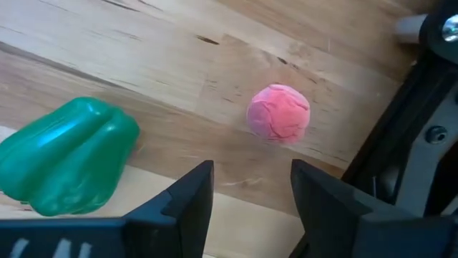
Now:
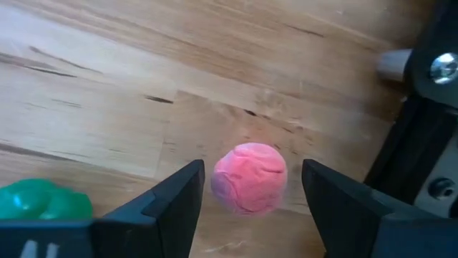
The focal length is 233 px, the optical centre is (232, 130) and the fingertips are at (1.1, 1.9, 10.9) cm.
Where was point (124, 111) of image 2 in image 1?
[176, 47]
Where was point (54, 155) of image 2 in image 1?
[111, 82]
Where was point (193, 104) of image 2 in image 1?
[236, 47]
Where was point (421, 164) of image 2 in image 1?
[421, 115]
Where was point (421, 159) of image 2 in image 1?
[421, 111]
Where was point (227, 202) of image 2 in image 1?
[261, 127]
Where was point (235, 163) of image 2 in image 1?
[272, 95]
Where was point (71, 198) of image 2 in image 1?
[125, 118]
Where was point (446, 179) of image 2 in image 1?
[440, 126]
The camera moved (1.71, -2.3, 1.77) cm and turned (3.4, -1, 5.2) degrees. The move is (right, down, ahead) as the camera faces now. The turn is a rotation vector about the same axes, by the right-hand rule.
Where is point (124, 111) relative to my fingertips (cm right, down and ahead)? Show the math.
Same point in image 1: (176, 47)
Lens distortion: small
Corrected for the turn = (176, 47) rotated by (-3.4, 1, -5.2) degrees = (175, 68)
Shift in x = 175 − 124 = 51 px
Pixels from centre = 175 − 232 = -57 px
Depth = (focal length × move right − pixels from centre × move ahead) ÷ shift = (233 × 1.71 − (-57) × 1.77) ÷ 51 = (398.43 − (-100.89)) ÷ 51 = 499.32 ÷ 51 = 9.8 cm
Right of the camera = (x − centre x) × depth ÷ focal length = (124 − 232) × 9.8 ÷ 233 = -4.5 cm
Down from the camera = (y − centre y) × depth ÷ focal length = (111 − 130) × 9.8 ÷ 233 = -0.8 cm
Offset = (right, down, depth) − fingertips = (-4.5, -0.8, 9.8) − (1.1, 1.9, 10.9) = (-5.6, -2.7, -1.1) cm
Between the fingers? no
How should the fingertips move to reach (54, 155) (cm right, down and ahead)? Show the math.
Same point in image 1: (111, 82)
Lens distortion: small
Corrected for the turn = (111, 82) rotated by (-3.4, 1, -5.2) degrees = (114, 107)
Shift in x = 114 − 54 = 60 px
Pixels from centre = 114 − 232 = -118 px
Depth = (focal length × move right − pixels from centre × move ahead) ÷ shift = (233 × 1.71 − (-118) × 1.77) ÷ 60 = (398.43 − (-208.86)) ÷ 60 = 607.29 ÷ 60 = 10.1 cm
Right of the camera = (x − centre x) × depth ÷ focal length = (54 − 232) × 10.1 ÷ 233 = -7.7 cm
Down from the camera = (y − centre y) × depth ÷ focal length = (155 − 130) × 10.1 ÷ 233 = 1.1 cm
Offset = (right, down, depth) − fingertips = (-7.7, 1.1, 10.1) − (1.1, 1.9, 10.9) = (-8.8, -0.8, -0.8) cm
Between the fingers? no
